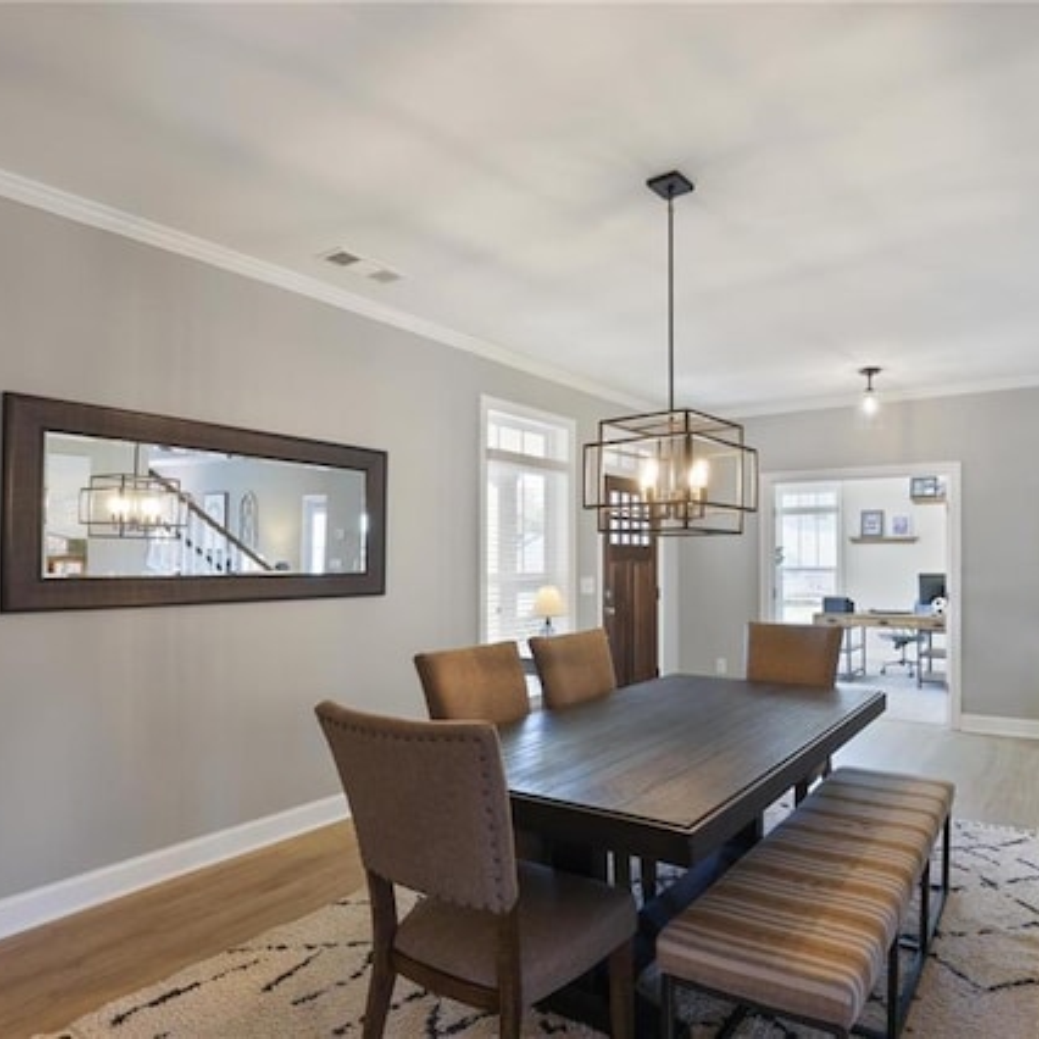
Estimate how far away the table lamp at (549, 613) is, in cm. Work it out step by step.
Edges: (549, 585), (549, 635)
True span ≈ 32.2 cm
Span in the image = 635 - 585 = 50 px
Focal length ≈ 760 px
Depth = focal length × true span / span in the image = 760 × 32.2 / 50 = 489.4 cm
